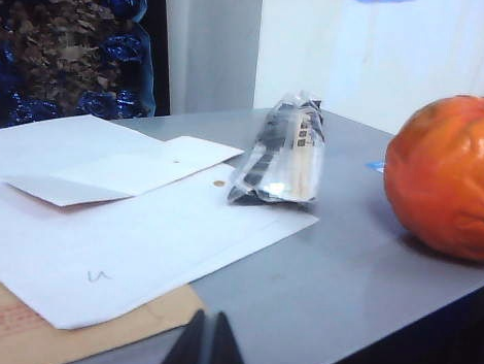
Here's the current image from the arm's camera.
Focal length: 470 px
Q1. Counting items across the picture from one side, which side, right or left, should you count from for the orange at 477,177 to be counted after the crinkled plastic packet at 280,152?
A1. left

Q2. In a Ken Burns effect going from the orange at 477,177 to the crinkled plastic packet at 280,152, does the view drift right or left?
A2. left

